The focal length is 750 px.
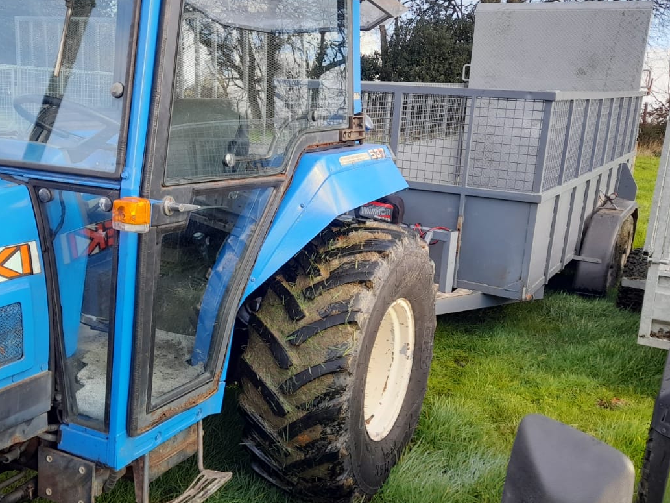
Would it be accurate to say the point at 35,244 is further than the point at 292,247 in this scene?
No

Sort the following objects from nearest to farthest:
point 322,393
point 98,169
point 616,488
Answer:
point 616,488, point 98,169, point 322,393

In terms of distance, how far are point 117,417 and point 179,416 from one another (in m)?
0.28

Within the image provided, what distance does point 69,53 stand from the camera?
196 cm

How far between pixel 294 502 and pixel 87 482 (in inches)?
46.6

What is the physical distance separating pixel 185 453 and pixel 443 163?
318cm

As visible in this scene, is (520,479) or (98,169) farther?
(98,169)

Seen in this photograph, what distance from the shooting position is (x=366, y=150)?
10.6 feet

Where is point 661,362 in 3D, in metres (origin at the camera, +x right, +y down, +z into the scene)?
(2.05, 0.70, 4.97)

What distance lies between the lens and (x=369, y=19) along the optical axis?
4.03 meters

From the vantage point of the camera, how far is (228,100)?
234 centimetres

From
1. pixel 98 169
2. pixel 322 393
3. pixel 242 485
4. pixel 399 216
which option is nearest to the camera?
pixel 98 169

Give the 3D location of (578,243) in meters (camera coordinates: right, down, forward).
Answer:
(1.90, -0.07, 6.15)

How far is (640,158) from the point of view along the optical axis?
16288mm

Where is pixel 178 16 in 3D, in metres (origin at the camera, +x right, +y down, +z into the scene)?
(-0.42, -0.63, 1.99)

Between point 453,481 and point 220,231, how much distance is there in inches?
65.2

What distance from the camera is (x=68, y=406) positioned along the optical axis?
82.3 inches

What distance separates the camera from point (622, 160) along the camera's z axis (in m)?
7.94

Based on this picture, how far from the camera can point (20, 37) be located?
6.63ft

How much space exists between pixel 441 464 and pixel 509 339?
1879 mm

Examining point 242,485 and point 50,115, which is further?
point 242,485

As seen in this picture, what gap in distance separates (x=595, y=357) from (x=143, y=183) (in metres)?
3.77

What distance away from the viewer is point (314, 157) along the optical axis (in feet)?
9.28
